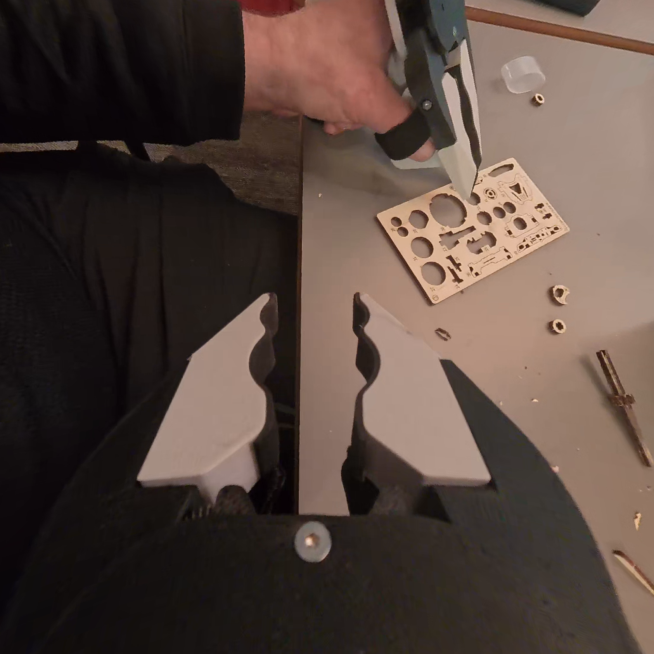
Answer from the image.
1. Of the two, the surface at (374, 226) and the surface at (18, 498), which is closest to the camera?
surface at (18, 498)
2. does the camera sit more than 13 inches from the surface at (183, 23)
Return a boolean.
False
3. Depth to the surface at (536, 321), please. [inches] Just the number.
11
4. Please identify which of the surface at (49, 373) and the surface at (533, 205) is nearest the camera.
surface at (49, 373)
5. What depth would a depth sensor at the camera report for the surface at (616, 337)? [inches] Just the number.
11
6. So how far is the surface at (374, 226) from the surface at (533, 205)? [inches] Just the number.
6
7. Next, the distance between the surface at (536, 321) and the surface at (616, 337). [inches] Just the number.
3
